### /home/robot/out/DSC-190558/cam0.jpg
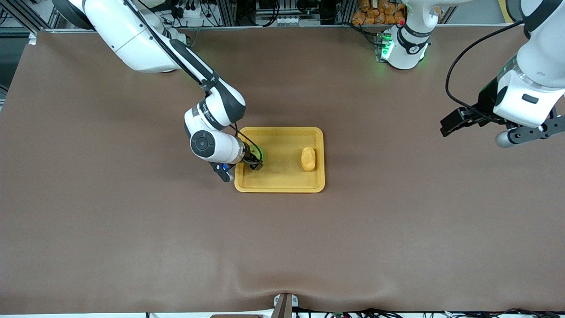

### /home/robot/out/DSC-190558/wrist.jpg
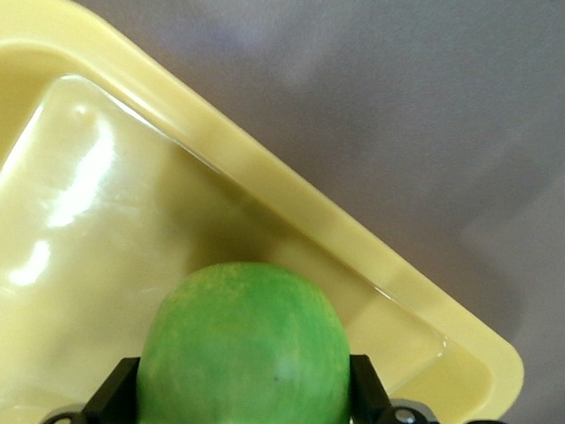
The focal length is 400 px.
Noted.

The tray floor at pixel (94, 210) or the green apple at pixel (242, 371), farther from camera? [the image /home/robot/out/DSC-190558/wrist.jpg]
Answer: The tray floor.
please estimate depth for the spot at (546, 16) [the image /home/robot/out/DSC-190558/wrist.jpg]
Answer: 0.142 metres.
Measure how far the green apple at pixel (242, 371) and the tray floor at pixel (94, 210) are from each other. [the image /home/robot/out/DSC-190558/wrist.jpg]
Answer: 0.089 metres.
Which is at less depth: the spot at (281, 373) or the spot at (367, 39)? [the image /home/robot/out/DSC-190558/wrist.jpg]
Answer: The spot at (281, 373).
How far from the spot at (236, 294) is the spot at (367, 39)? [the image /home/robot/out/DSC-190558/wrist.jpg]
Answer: 0.099 metres.
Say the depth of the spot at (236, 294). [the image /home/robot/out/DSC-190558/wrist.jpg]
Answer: 0.137 metres.
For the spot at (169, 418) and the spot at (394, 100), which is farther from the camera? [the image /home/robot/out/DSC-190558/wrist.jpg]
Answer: The spot at (394, 100).
